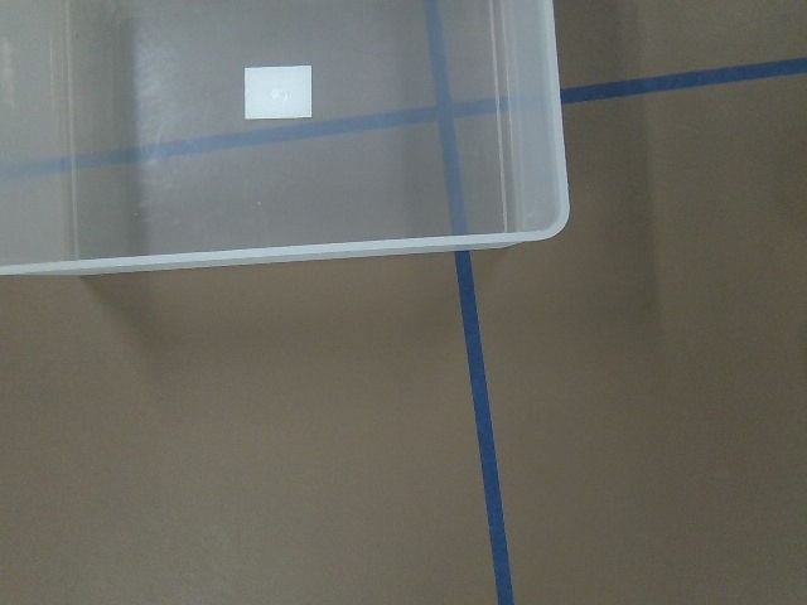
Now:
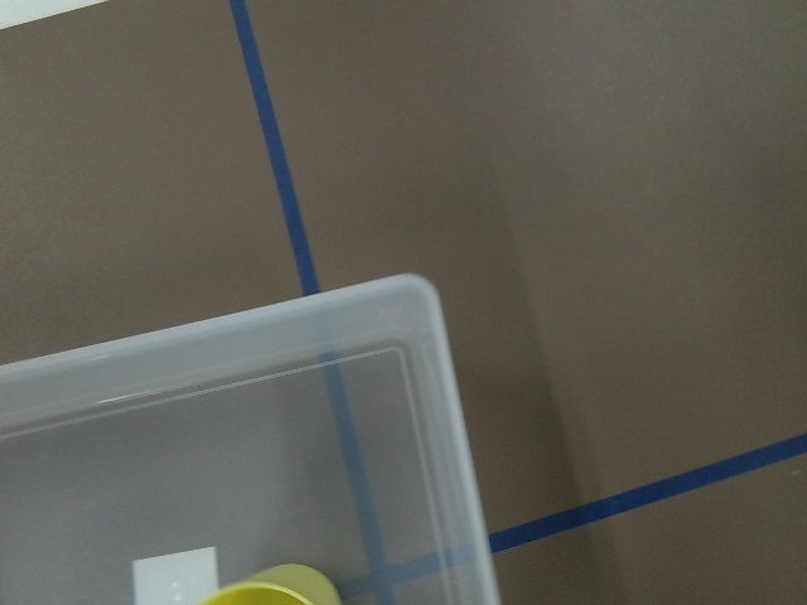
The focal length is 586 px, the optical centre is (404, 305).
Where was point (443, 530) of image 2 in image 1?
[501, 81]
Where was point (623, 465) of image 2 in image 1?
[667, 53]
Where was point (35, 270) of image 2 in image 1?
out of view
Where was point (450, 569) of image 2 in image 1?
[501, 113]
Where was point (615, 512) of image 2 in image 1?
[651, 90]
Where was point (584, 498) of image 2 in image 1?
[626, 75]
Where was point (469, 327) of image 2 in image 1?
out of view
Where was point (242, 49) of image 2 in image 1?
out of view
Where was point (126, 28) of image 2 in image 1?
out of view
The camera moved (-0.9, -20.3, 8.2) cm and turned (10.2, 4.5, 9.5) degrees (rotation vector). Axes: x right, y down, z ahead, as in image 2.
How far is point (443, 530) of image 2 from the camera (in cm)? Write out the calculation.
In image 1: (501, 81)
Lens distortion: small
Corrected for the turn = (501, 81) rotated by (-10.2, -4.5, -9.5) degrees = (423, 187)
Disparity in y = 187 − 530 = -343 px
Pixels from centre = 187 − 305 = -118 px
Depth = (focal length × move down − pixels from centre × move ahead) / disparity = (586 × (-20.3) − (-118) × 8.2) / (-343) = (-11895.8 − (-967.6)) / (-343) = -10928.2 / (-343) = 31.9 cm
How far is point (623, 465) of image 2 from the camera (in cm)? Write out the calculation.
In image 1: (667, 53)
Lens distortion: small
Corrected for the turn = (667, 53) rotated by (-10.2, -4.5, -9.5) degrees = (567, 142)
Disparity in y = 142 − 465 = -323 px
Pixels from centre = 142 − 305 = -163 px
Depth = (focal length × move down − pixels from centre × move ahead) / disparity = (586 × (-20.3) − (-163) × 8.2) / (-323) = (-11895.8 − (-1336.6)) / (-323) = -10559.2 / (-323) = 32.7 cm
